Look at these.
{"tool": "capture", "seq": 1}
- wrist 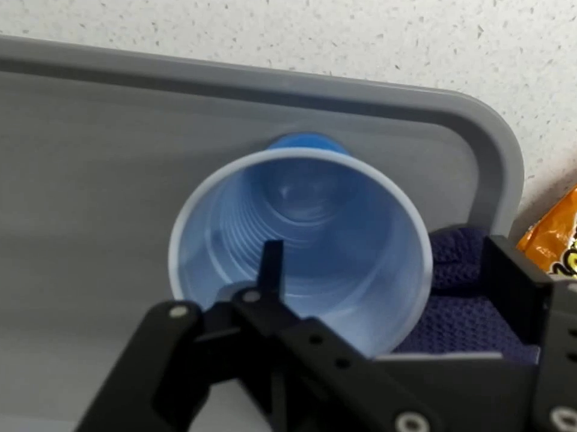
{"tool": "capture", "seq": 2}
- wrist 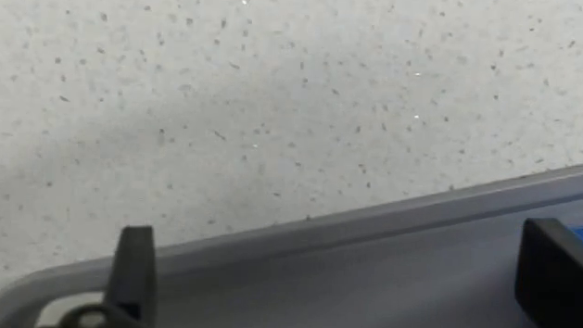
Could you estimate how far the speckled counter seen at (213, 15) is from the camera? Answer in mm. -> 272
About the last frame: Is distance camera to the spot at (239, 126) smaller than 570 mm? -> yep
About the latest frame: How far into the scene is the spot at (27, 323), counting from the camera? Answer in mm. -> 298
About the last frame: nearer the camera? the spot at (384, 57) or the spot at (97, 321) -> spot at (97, 321)
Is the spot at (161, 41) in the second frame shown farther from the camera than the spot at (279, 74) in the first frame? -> yep
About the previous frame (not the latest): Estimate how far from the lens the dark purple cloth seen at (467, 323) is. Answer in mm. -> 233
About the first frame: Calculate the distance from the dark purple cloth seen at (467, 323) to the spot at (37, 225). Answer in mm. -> 266
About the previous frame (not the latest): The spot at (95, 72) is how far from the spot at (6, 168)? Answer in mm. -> 87
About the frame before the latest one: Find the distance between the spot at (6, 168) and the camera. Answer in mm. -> 271
